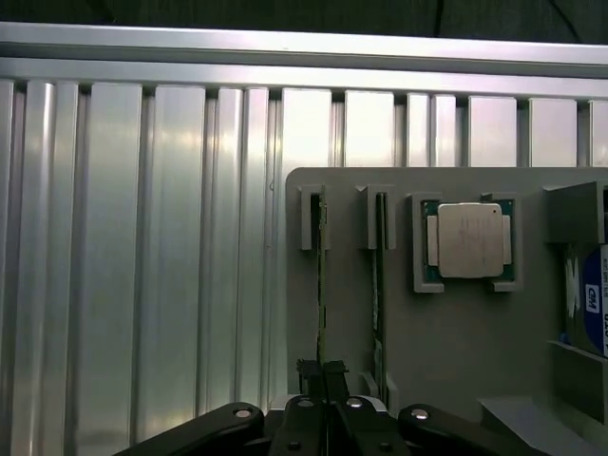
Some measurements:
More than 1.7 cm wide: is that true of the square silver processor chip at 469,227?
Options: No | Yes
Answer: Yes
